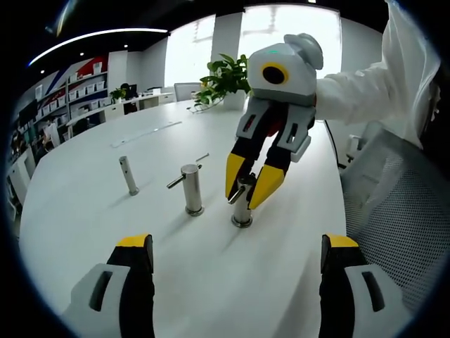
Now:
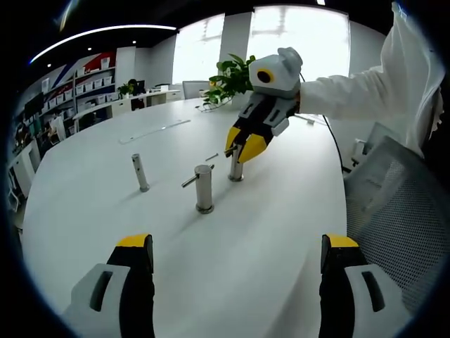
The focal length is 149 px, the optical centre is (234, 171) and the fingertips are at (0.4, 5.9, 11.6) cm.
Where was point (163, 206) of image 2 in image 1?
[152, 209]
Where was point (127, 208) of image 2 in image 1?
[117, 212]
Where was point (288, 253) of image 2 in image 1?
[286, 254]
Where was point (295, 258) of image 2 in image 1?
[294, 259]
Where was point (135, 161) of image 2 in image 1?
[123, 164]
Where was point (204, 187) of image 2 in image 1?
[191, 188]
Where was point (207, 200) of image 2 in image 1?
[196, 201]
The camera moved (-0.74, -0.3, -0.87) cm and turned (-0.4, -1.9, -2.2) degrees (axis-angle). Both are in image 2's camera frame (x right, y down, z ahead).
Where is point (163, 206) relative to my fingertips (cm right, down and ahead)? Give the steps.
In image 1: (152, 209)
Lens distortion: too large to triangulate
Depth ≈ 19.4 cm
Right of the camera ≈ -10.3 cm
Down from the camera ≈ 5.1 cm
Offset = (right, down, depth) − fingertips = (-10.3, 5.1, 19.4) − (0.4, 5.9, 11.6) = (-10.7, -0.8, 7.8) cm
Between the fingers? no
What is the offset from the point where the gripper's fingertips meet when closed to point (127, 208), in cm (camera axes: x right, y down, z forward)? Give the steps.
In image 1: (117, 212)
Lens distortion: too large to triangulate
Depth ≈ 17.7 cm
Right of the camera ≈ -16.2 cm
Down from the camera ≈ 5.5 cm
Offset = (right, down, depth) − fingertips = (-16.2, 5.5, 17.7) − (0.4, 5.9, 11.6) = (-16.6, -0.4, 6.1) cm
Between the fingers? no
